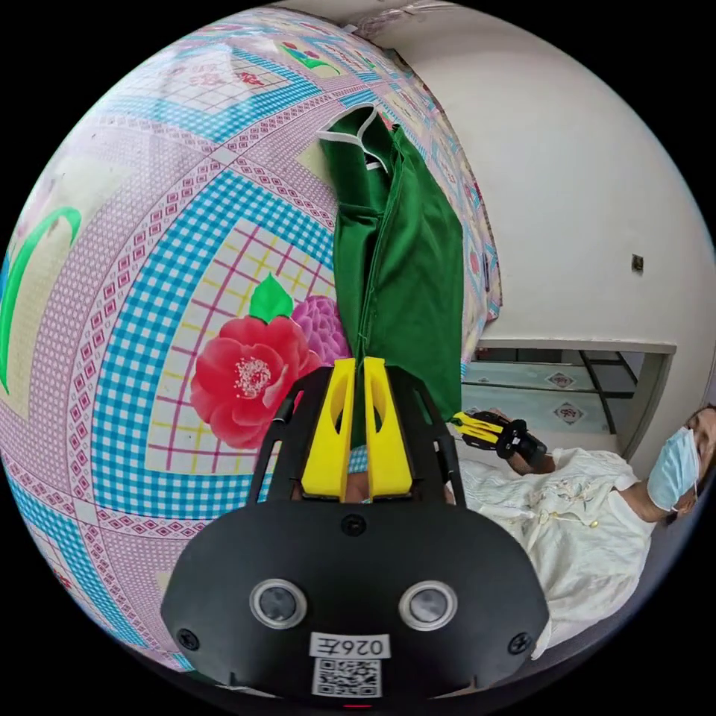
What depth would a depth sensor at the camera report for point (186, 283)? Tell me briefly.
Around 4.5in.
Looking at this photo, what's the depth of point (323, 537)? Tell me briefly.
1.7in or so.
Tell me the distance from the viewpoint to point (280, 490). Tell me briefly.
Depth: 2.3in.
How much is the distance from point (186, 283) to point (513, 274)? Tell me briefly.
Estimated: 63.0in.
